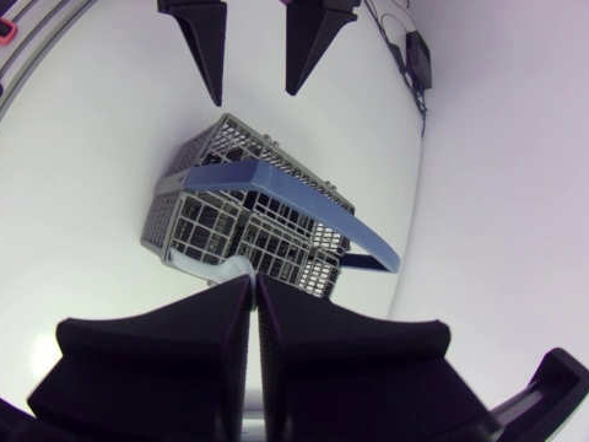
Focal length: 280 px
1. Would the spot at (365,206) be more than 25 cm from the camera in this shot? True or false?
true
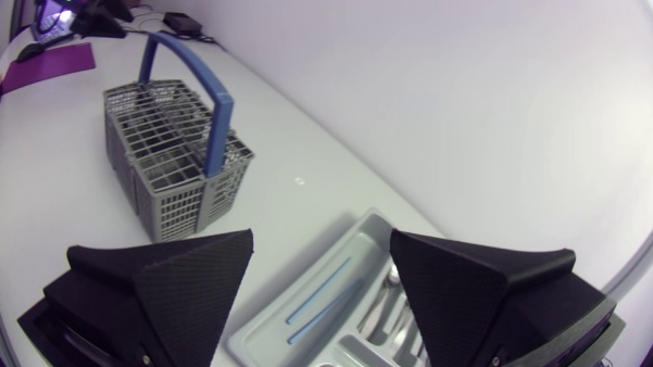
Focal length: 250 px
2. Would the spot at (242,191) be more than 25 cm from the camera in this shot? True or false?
true
